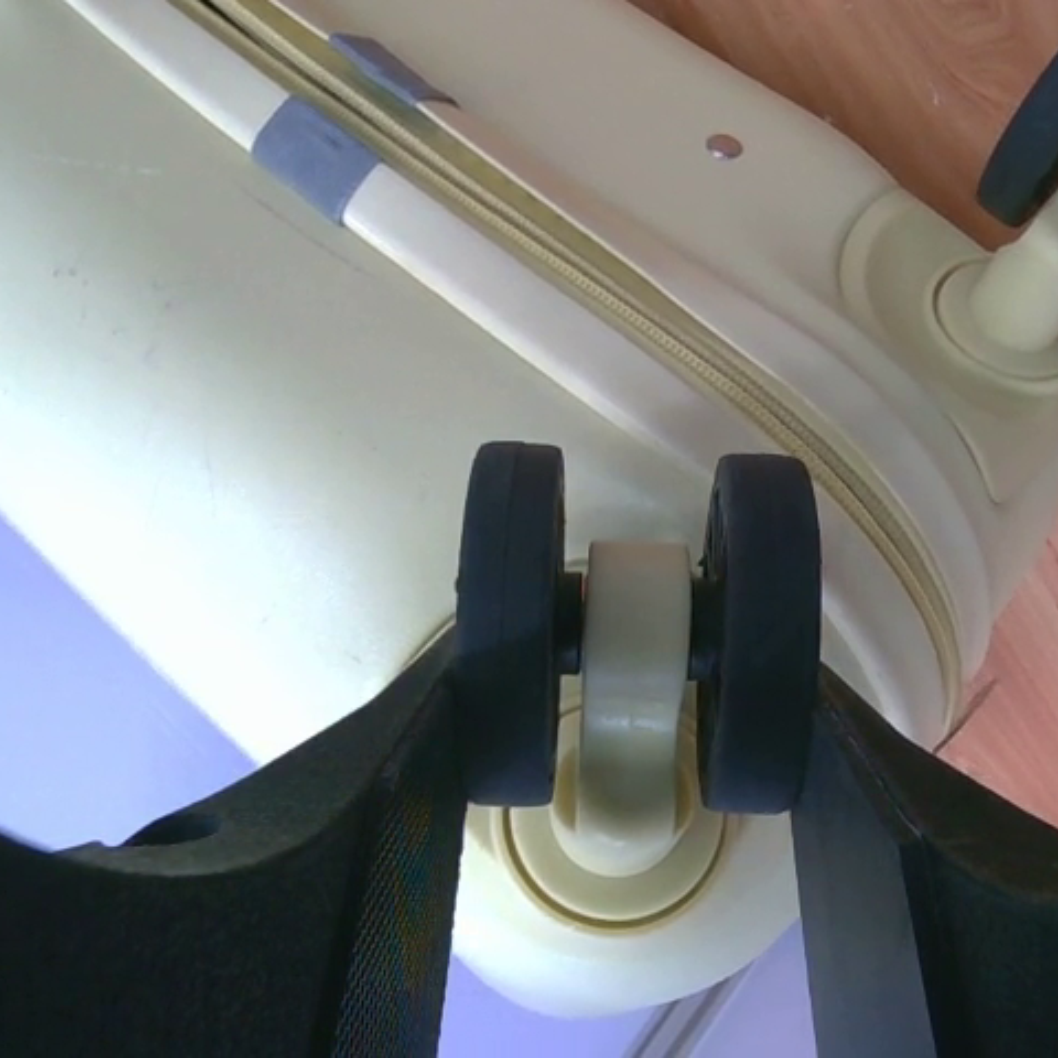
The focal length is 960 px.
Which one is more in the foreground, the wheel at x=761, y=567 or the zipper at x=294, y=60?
The wheel.
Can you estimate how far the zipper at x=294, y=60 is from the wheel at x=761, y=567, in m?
0.215 meters.
